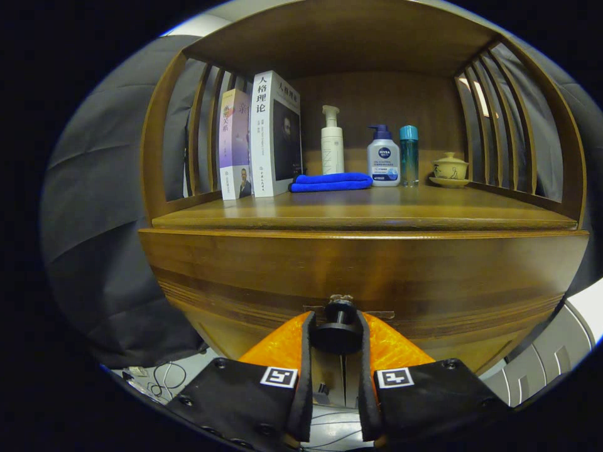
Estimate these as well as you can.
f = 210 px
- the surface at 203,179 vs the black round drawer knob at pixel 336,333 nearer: the black round drawer knob at pixel 336,333
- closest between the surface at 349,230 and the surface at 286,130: the surface at 349,230
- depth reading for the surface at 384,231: 14.3 cm
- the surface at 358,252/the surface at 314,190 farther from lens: the surface at 314,190
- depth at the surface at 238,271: 18.9 cm
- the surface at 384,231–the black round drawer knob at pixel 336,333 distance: 9.0 cm
